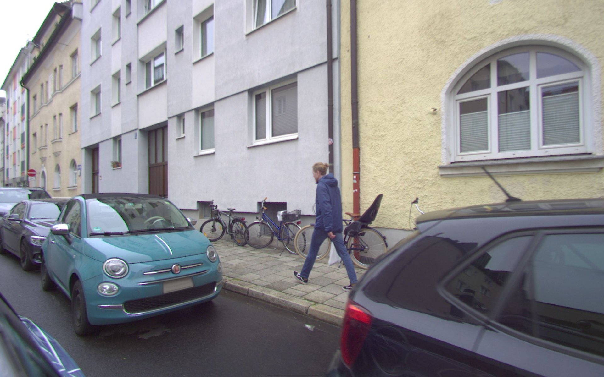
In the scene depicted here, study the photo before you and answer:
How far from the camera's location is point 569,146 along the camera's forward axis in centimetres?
409

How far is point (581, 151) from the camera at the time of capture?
13.2 ft

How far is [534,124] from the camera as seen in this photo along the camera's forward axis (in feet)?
14.1

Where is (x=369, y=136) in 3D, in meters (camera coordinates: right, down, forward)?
(1.31, -0.91, 5.74)

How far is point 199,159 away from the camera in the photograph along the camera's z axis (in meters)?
9.41

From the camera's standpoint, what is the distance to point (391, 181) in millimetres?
5428

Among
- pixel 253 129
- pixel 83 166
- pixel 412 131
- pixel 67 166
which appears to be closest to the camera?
pixel 412 131

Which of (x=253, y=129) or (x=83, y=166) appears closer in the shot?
(x=253, y=129)

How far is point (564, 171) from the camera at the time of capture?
3.96 meters

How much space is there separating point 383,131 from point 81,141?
18.0 meters

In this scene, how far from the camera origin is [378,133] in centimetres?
562

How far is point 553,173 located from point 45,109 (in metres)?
30.5

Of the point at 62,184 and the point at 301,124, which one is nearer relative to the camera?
the point at 301,124

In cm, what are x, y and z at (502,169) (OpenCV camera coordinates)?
(285, -24, 435)

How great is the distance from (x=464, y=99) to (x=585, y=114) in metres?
1.48

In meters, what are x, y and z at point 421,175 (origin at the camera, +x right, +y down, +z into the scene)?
(2.02, -0.19, 5.11)

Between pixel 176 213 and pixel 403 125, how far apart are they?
3.91 meters

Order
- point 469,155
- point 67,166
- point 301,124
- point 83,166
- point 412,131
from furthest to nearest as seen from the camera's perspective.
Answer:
point 67,166 → point 83,166 → point 301,124 → point 412,131 → point 469,155

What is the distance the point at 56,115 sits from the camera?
21.2 metres

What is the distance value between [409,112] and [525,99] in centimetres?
438

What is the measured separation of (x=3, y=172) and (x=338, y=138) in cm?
5276

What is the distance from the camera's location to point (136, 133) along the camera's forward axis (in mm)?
12469

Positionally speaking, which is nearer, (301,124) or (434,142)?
(434,142)
